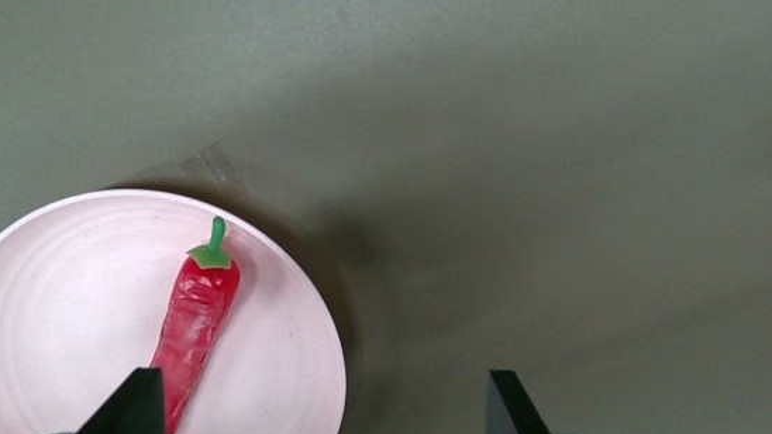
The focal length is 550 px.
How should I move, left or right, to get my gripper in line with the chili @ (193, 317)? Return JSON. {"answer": "left"}
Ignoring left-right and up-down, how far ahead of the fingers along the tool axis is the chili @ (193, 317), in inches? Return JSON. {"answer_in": 4.0}
